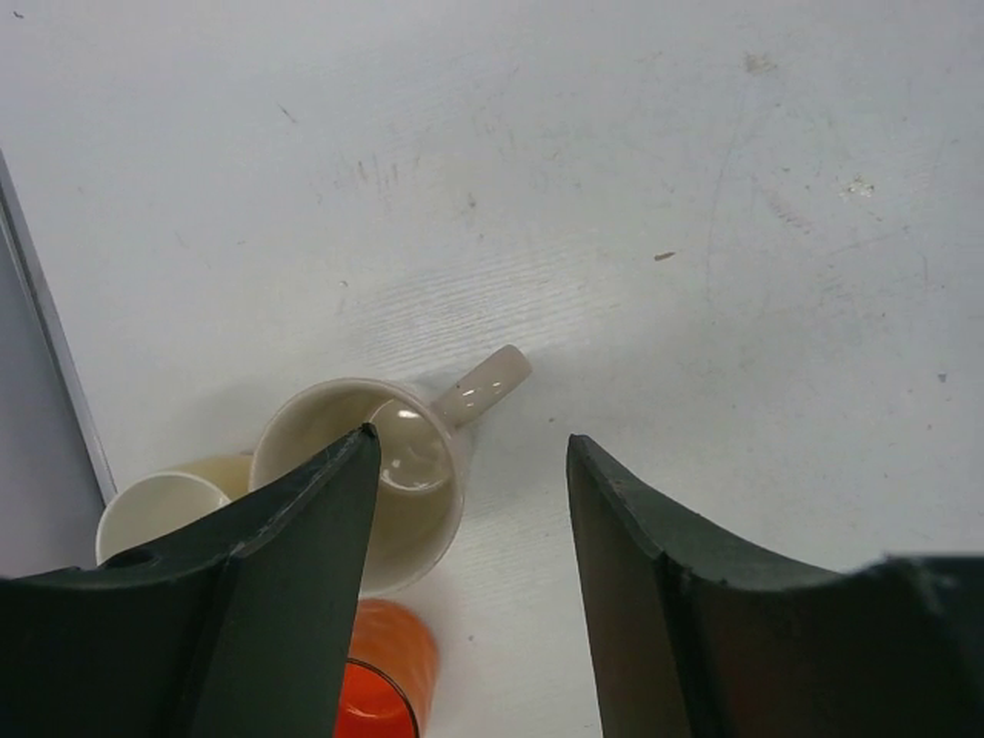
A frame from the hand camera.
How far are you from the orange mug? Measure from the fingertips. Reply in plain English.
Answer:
22 cm from the fingertips.
